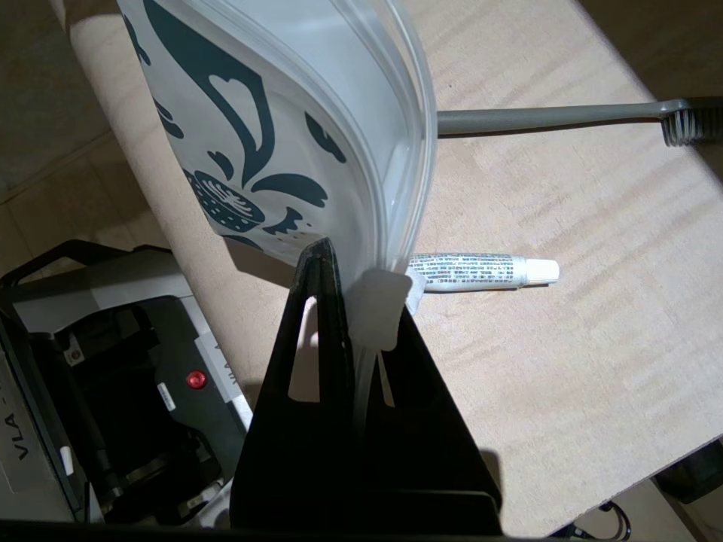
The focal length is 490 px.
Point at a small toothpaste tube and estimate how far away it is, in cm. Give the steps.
Location: (476, 272)
Edge pixels: (416, 273), (559, 269)
Apparent span = sqrt((559 - 416)^2 + (273 - 269)^2) = 143 px
Physical span ≈ 5.4 cm
Distance = focal length * physical span / apparent span = 490 * 5.4 / 143 = 18.5 cm
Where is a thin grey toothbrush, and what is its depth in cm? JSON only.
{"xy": [551, 118], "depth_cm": 20.1}
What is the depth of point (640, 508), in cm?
87.8
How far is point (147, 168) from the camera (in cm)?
22.4
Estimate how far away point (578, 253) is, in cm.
19.3
